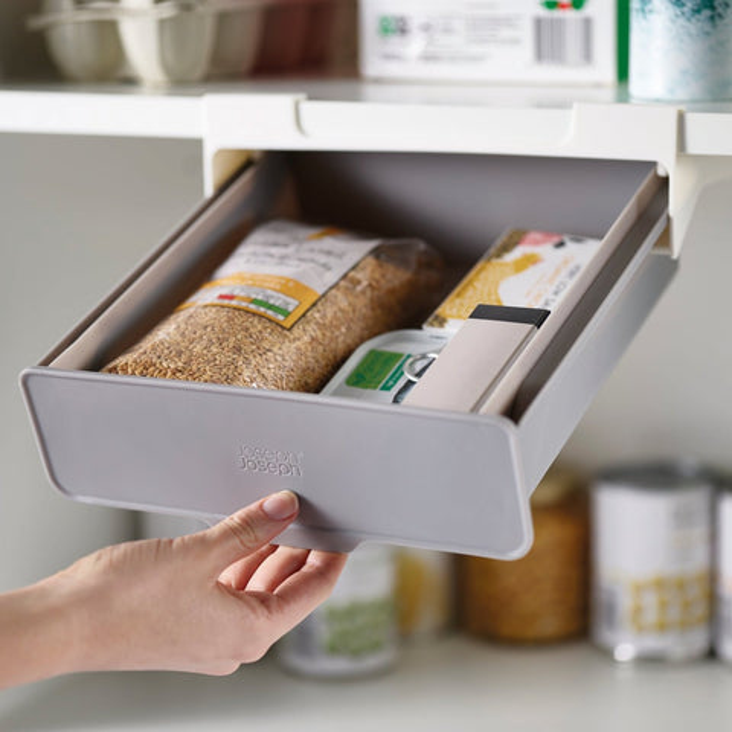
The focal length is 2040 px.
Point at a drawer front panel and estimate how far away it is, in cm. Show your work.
Position in the image: (284, 452)
Endpoints: (37, 420), (522, 497)
Apparent span = sqrt((522 - 37)^2 + (497 - 420)^2) = 491 px
True span: about 21.3 cm
Distance from the camera = focal length * true span / apparent span = 2040 * 21.3 / 491 = 88.5 cm
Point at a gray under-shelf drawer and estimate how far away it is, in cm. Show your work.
Position in the image: (333, 432)
Endpoints: (44, 459), (671, 258)
Apparent span = sqrt((671 - 44)^2 + (459 - 258)^2) = 658 px
True span: about 29.5 cm
Distance from the camera = focal length * true span / apparent span = 2040 * 29.5 / 658 = 91.5 cm
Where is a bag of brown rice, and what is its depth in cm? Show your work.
Position in the image: (288, 310)
Endpoints: (105, 371), (438, 258)
Apparent span = sqrt((438 - 105)^2 + (371 - 258)^2) = 352 px
True span: about 16.8 cm
Distance from the camera = focal length * true span / apparent span = 2040 * 16.8 / 352 = 97.4 cm
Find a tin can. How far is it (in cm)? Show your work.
Position in the image: (651, 561)
Endpoints: (650, 658), (653, 464)
Apparent span = sqrt((653 - 650)^2 + (658 - 464)^2) = 194 px
True span: about 12.9 cm
Distance from the camera = focal length * true span / apparent span = 2040 * 12.9 / 194 = 135.6 cm
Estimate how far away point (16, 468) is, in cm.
132.1
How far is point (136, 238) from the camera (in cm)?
141.8
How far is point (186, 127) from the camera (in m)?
1.066
